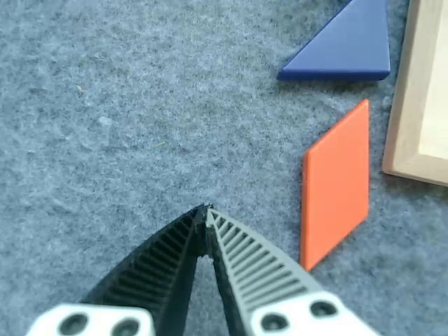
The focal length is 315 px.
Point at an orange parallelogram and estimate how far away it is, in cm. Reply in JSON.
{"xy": [336, 185], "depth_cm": 12.7}
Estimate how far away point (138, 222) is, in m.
0.13
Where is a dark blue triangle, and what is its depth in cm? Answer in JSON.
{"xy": [350, 46], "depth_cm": 13.1}
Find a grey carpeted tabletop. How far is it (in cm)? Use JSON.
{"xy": [104, 105], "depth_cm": 13.8}
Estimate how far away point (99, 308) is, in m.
0.07
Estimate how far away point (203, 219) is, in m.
0.12
